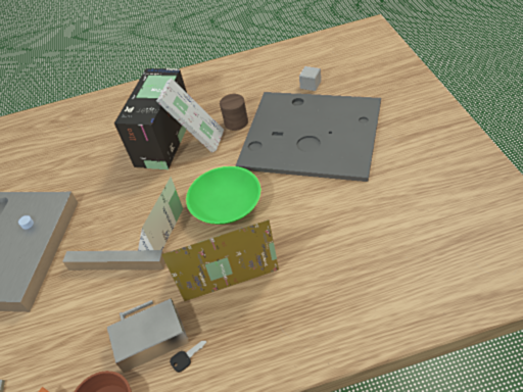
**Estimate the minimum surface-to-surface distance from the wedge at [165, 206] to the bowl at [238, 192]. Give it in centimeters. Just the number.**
1

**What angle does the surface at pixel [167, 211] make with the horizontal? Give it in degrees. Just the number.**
90

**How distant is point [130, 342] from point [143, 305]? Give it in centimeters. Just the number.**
6

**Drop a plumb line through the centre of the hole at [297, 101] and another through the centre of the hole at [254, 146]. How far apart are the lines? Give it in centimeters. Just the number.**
11

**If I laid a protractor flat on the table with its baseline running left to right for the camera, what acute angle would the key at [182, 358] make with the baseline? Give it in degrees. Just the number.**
38

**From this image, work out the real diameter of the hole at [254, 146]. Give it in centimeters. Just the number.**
2

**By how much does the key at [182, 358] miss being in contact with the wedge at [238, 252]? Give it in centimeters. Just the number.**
5

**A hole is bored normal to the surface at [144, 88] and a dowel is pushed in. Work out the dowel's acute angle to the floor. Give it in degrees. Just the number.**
90

